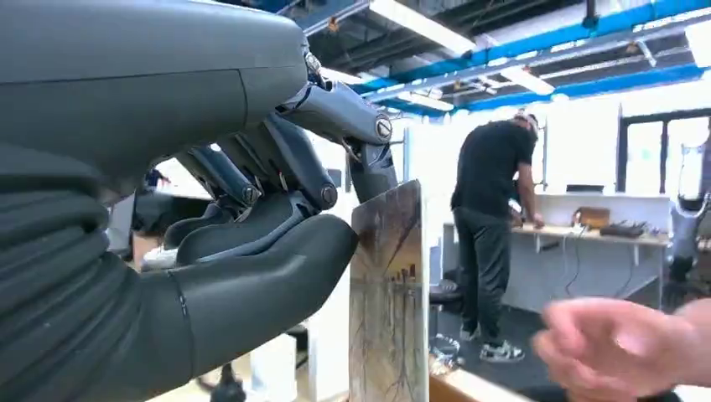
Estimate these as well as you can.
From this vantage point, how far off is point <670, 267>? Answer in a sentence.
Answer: From where the picture was taken, point <670, 267> is about 1.48 m away.
